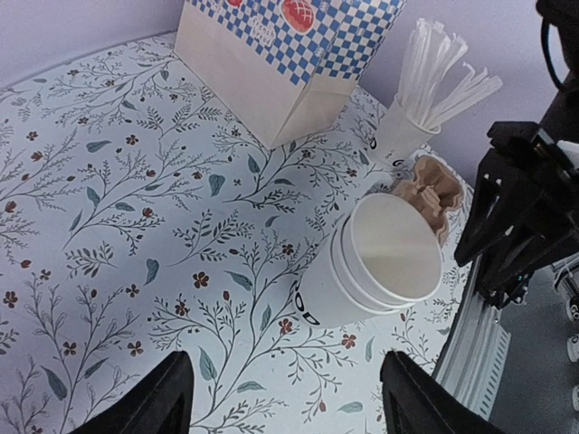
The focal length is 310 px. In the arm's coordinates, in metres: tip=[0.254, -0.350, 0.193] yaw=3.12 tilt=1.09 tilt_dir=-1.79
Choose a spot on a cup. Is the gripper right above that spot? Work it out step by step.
Cup: at (391, 248)
Spot straight below the gripper: (210, 385)
Gap right in the picture ≈ 0.127 m
Gap up in the picture ≈ 0.110 m
Picture right, in the arm's axes = (cos(yaw), sin(yaw)) = (cos(3.12), sin(3.12)) = (-1.000, 0.022)
Picture up, in the arm's axes = (-sin(yaw), cos(yaw)) = (-0.022, -1.000)
Move = gap right × picture right + gap up × picture up = 0.127 × (-1.000, 0.022) + 0.110 × (-0.022, -1.000) = (-0.129, -0.107) m
New position = tip + move = (0.254, -0.350) + (-0.129, -0.107) = (0.125, -0.457) m
Distance to move = √((-0.129)² + (-0.107)²) = 0.168 m
Lined up (within 0.02 m)? 0.168 ≥ 0.02, so no
